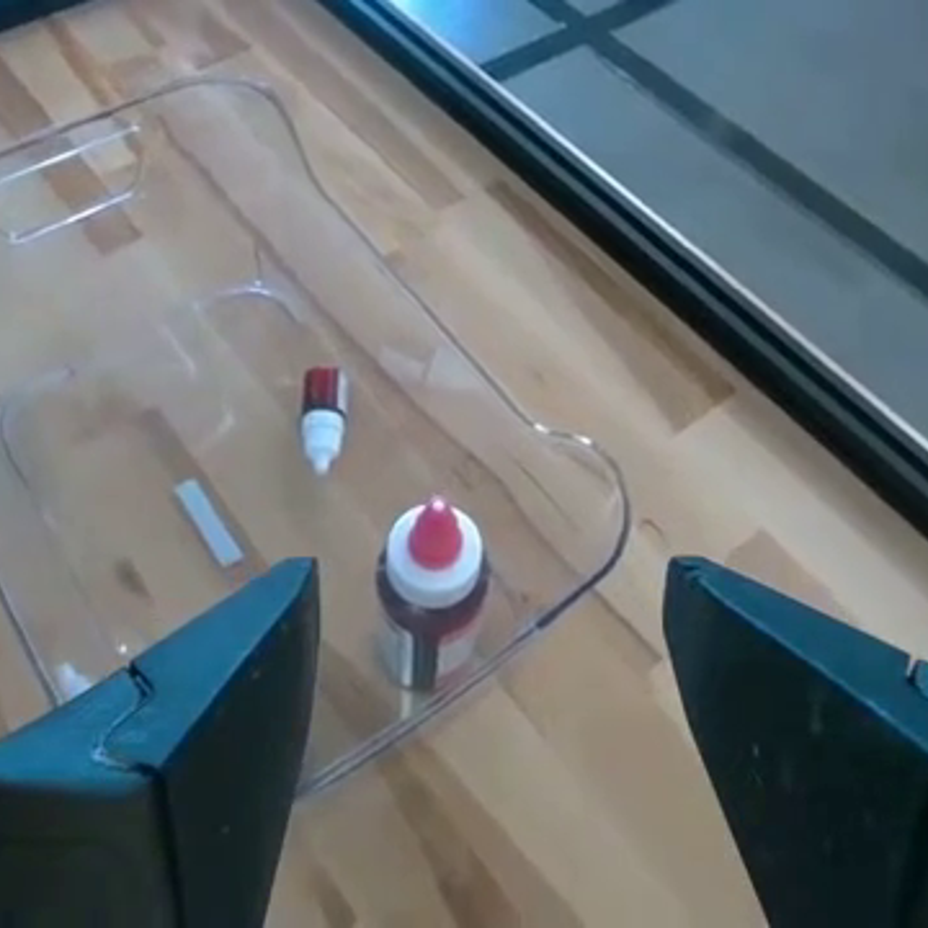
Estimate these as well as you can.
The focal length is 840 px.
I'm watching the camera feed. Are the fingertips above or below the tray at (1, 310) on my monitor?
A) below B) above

A

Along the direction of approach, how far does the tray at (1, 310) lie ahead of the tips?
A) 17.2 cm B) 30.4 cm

B

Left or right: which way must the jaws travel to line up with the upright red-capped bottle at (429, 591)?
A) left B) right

A

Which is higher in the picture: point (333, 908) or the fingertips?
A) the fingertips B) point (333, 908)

A

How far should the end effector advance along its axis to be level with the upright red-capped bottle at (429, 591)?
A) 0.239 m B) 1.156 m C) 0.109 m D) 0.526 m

C

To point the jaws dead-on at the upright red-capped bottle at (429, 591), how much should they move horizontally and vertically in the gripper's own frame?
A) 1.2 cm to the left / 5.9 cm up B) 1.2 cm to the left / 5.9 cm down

B

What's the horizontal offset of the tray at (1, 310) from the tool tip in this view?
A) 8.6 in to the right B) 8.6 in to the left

B

